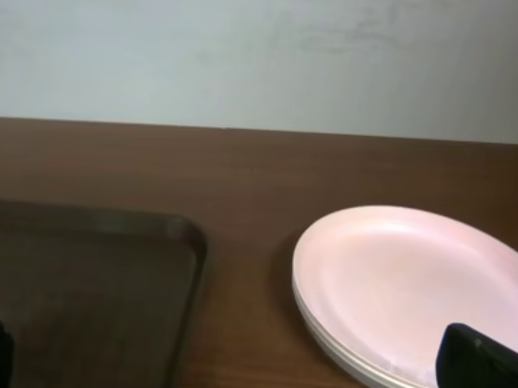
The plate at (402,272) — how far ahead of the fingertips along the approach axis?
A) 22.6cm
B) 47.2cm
A)
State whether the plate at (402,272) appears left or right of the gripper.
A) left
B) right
B)
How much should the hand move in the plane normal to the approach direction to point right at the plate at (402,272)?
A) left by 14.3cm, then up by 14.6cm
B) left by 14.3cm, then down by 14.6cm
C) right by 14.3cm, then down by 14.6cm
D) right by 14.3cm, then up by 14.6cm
C)
